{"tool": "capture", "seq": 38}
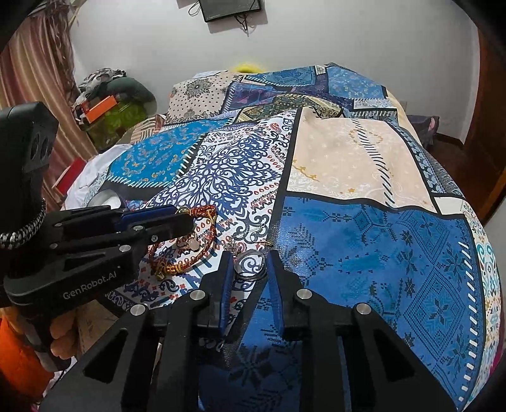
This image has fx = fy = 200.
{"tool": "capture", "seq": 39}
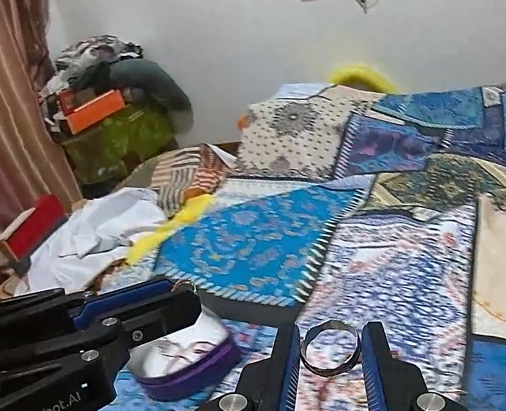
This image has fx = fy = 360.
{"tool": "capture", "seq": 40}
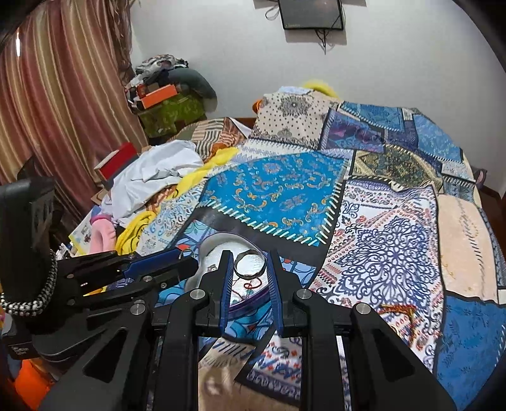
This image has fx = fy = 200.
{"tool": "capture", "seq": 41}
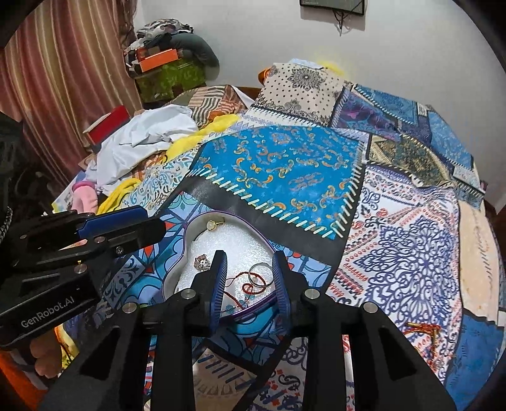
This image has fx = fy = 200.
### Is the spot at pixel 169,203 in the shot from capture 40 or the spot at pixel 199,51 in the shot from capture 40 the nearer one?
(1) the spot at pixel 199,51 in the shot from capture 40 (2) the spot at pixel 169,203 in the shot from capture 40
(2)

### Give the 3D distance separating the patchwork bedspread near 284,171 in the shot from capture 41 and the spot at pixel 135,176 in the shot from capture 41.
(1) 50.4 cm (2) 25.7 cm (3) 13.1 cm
(1)

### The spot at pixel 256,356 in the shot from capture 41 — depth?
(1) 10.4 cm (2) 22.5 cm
(1)

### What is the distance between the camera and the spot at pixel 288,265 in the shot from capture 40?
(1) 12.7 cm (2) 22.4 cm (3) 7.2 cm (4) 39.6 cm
(2)

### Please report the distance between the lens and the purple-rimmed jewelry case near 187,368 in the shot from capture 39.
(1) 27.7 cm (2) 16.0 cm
(1)

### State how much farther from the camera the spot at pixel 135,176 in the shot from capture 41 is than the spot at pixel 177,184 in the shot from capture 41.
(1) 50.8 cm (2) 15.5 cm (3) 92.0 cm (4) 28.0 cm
(4)

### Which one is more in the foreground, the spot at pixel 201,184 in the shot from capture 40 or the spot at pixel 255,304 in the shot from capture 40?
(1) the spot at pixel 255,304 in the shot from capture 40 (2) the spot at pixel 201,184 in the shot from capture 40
(1)

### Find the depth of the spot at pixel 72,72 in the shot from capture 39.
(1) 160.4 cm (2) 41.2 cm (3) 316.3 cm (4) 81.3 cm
(1)

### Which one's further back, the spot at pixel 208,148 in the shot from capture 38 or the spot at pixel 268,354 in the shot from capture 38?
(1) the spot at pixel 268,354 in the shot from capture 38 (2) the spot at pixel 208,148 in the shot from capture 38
(2)

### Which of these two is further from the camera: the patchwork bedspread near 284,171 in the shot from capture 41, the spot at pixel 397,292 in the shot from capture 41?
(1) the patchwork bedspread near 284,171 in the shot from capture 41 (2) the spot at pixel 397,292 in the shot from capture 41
(1)

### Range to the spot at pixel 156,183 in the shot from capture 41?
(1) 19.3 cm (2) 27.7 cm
(2)

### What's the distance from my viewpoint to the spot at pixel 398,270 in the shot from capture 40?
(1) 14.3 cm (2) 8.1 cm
(1)

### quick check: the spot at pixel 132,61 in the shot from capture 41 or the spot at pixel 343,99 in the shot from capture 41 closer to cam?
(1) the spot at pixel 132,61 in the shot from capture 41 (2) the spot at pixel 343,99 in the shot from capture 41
(2)

